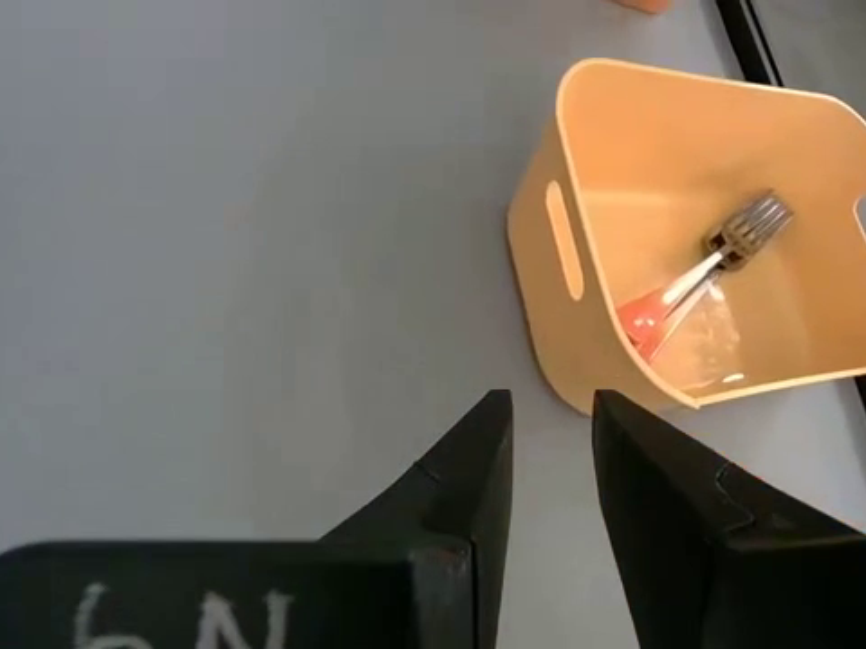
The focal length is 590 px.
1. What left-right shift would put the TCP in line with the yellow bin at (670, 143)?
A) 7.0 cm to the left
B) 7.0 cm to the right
B
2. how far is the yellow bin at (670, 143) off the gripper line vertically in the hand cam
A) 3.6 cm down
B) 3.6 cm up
B
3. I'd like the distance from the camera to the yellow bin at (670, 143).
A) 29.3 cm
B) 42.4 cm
A
